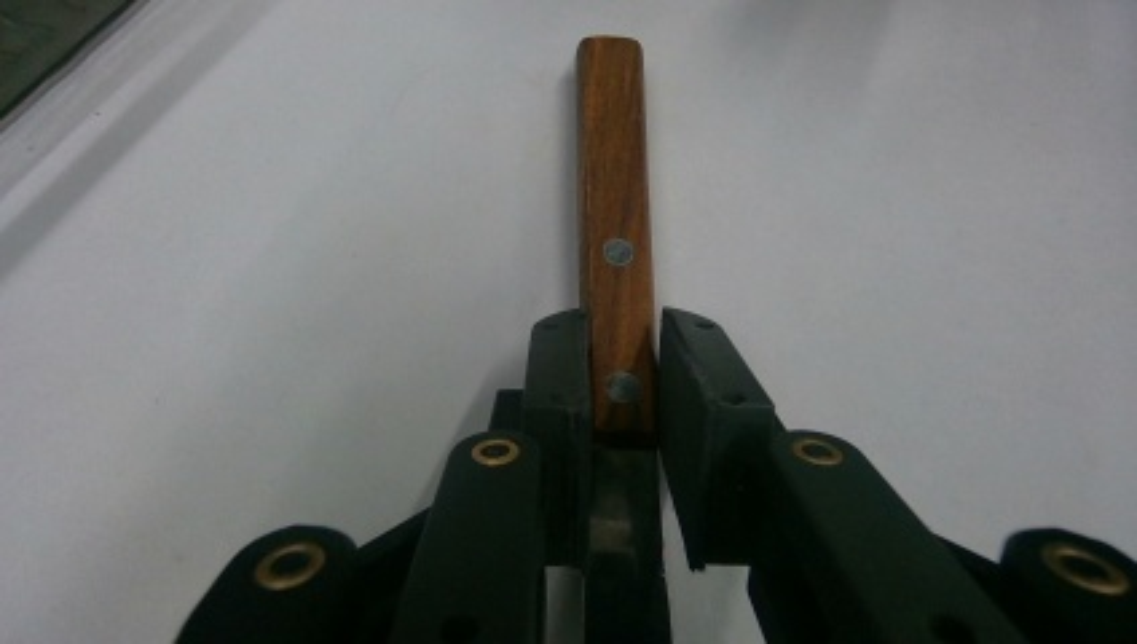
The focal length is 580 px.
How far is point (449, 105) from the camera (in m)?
0.143
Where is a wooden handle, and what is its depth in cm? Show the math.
Pixel: (618, 291)
Endpoints: (581, 242), (651, 240)
Size in the image = sqrt((651 - 581)^2 + (242 - 240)^2) = 70 px
True size: about 1.2 cm
Depth = focal length * true size / size in the image = 580 * 1.2 / 70 = 9.9 cm
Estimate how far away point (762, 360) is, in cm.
11.6
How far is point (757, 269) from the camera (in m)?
0.125
